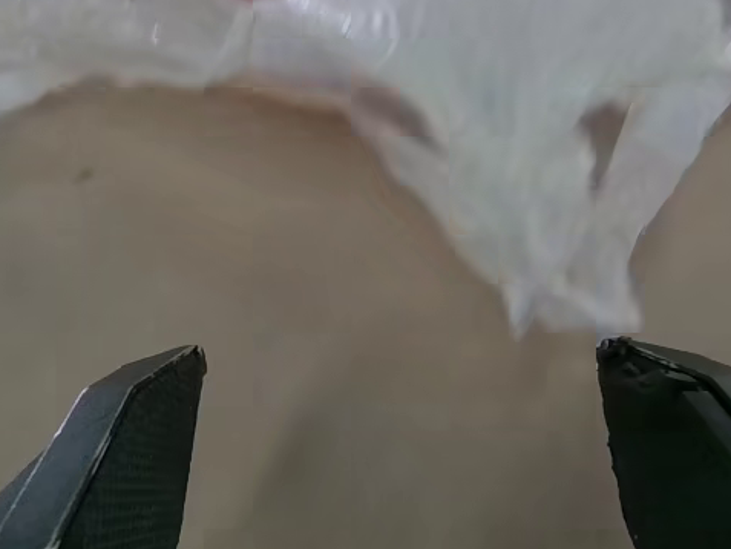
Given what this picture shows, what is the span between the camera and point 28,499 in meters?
0.058

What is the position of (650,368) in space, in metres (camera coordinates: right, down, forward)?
(0.040, 0.013, 0.085)

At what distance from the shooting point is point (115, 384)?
7.4 cm

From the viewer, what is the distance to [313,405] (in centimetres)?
11.6

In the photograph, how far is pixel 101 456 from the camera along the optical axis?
62 millimetres

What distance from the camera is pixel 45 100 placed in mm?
244

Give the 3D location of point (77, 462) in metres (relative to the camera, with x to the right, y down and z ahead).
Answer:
(-0.030, 0.020, 0.061)

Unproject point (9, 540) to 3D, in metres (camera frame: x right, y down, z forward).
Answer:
(-0.034, 0.025, 0.054)

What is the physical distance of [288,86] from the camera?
0.617ft

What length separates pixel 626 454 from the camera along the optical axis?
0.090 m

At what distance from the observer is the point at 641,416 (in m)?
0.084

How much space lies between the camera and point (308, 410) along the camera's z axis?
11.6cm
